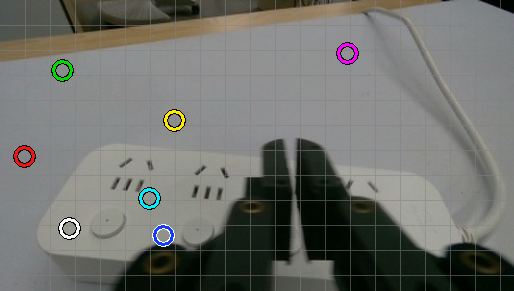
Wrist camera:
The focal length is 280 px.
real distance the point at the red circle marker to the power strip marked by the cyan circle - 12 centimeters
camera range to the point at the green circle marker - 27 centimeters
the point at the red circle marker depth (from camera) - 19 centimeters
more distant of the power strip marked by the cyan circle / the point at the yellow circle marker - the point at the yellow circle marker
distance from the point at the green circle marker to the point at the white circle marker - 21 centimeters
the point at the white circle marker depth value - 13 centimeters
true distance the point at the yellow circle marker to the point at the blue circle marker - 12 centimeters
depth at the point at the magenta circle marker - 34 centimeters
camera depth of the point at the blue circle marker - 13 centimeters
